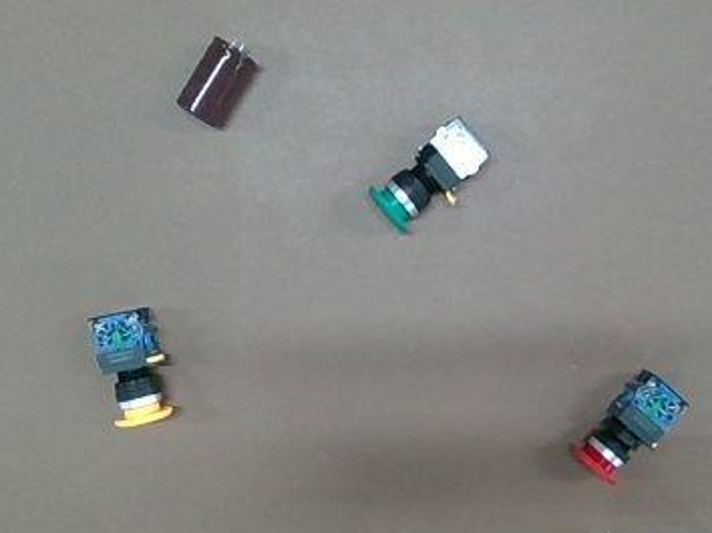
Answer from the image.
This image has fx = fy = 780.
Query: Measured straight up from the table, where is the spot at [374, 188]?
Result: It's 0mm up.
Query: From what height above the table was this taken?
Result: It's 542mm up.
